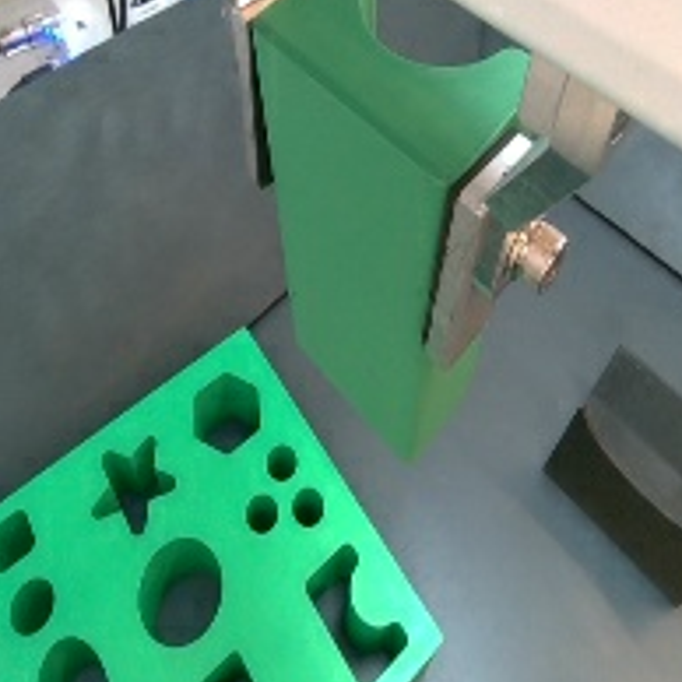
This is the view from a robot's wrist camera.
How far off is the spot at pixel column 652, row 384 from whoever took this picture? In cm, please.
About 48.7 cm.
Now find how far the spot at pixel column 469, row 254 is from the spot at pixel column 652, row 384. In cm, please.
About 44.7 cm.
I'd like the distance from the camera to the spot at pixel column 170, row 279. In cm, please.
About 45.5 cm.
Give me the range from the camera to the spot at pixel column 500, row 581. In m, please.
About 0.415 m.
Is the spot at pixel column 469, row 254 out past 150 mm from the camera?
No.
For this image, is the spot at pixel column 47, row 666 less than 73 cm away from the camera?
Yes.
